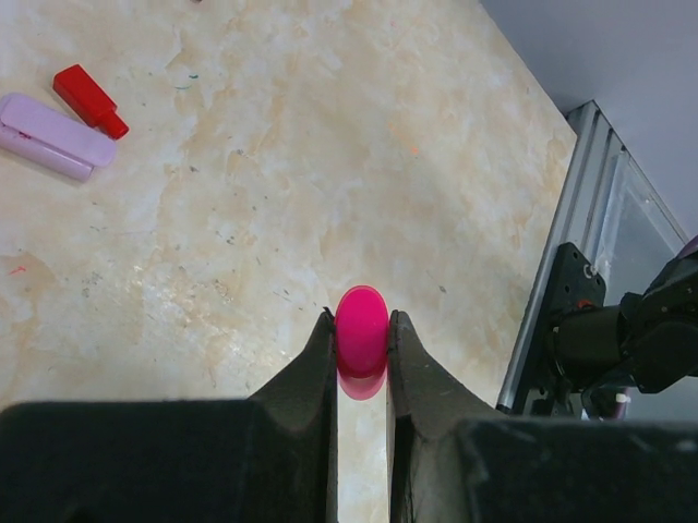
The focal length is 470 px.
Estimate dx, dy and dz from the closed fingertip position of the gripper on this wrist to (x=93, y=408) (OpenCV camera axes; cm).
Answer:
(-2.5, -0.8, -11.4)

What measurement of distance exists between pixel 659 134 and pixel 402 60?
366mm

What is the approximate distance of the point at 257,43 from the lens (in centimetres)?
28.7

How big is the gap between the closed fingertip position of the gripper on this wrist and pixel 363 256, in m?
0.151

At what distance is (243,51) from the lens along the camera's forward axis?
0.280 metres

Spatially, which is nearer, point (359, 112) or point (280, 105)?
point (280, 105)

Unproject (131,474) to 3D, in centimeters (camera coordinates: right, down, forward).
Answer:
(-1.5, 1.4, 3.2)

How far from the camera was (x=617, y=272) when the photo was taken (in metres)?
0.483

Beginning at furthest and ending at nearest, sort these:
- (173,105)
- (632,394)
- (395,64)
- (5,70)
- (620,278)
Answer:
1. (620,278)
2. (632,394)
3. (395,64)
4. (173,105)
5. (5,70)

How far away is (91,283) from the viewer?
0.686 feet

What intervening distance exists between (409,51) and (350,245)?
0.179 meters

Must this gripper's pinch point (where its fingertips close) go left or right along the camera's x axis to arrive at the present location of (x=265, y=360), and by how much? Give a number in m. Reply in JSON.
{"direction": "left", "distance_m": 0.049}

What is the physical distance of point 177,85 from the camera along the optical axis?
0.825 feet

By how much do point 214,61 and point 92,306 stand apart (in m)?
0.150

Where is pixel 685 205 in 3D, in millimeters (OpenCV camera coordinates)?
(433, -72, 584)

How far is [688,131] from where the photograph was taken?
1.695 feet

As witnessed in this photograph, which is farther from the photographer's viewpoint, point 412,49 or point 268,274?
point 412,49

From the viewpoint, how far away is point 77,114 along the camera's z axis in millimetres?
220

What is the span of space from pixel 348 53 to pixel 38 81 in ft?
0.628

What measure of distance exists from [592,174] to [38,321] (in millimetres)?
510

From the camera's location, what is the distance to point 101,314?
209 millimetres

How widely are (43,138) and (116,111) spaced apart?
4.4cm

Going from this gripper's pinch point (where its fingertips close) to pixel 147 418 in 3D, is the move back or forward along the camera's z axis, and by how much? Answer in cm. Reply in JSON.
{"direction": "back", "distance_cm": 11.5}

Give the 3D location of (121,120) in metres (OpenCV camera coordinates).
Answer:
(-0.106, -0.066, 0.222)

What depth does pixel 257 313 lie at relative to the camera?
0.251 m

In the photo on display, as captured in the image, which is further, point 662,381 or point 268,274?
point 662,381

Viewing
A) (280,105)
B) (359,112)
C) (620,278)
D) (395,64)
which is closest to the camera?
(280,105)
